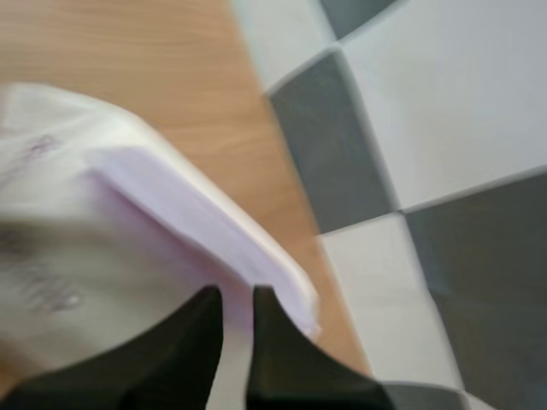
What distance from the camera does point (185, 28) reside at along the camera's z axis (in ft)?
0.993

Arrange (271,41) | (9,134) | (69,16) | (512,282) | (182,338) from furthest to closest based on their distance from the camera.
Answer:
(271,41)
(69,16)
(512,282)
(9,134)
(182,338)

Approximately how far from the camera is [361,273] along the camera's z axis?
0.313 m

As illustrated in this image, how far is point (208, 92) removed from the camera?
0.299 m

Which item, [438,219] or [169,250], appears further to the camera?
[438,219]

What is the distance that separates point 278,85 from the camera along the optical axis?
12.84 inches

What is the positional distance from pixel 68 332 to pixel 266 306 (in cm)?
13.4

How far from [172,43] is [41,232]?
19.8 cm

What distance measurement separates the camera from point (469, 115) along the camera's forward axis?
217 millimetres

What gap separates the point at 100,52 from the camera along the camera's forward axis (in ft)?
0.786

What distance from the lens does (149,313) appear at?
19.4 cm

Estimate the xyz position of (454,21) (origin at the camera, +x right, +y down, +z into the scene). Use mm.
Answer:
(118, -123, 216)

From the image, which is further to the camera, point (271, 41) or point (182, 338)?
point (271, 41)

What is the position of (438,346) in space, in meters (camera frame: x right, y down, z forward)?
(0.135, 0.114, 0.271)

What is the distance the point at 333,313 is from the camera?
32.8 cm

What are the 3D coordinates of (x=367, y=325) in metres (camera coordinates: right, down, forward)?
(0.090, 0.114, 0.320)

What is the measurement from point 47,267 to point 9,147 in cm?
6.7

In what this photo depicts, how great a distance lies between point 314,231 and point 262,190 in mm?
70

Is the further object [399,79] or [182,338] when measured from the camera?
[399,79]

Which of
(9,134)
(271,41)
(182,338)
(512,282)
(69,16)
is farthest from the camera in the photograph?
(271,41)

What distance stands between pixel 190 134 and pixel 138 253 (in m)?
0.116

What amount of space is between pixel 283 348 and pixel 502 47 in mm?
222

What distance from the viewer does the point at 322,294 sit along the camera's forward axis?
0.325 metres
